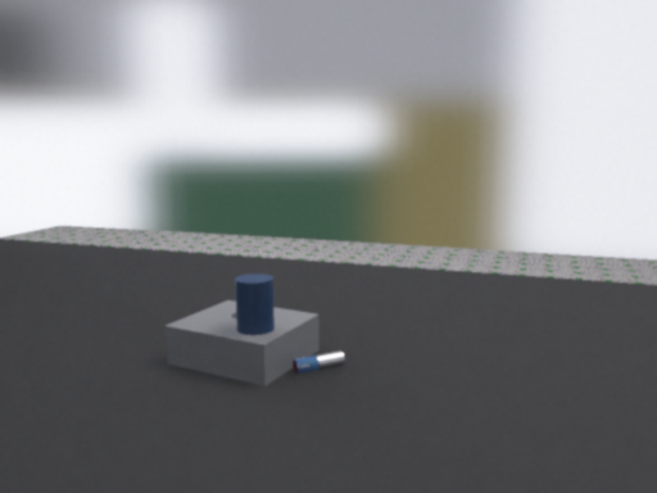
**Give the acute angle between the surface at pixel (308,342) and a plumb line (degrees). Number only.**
0

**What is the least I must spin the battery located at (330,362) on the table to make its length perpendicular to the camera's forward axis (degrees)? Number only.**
26

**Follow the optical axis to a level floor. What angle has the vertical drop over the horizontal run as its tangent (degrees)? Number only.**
11

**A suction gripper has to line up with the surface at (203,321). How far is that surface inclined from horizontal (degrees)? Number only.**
0

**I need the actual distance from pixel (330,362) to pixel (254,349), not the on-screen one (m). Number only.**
0.08

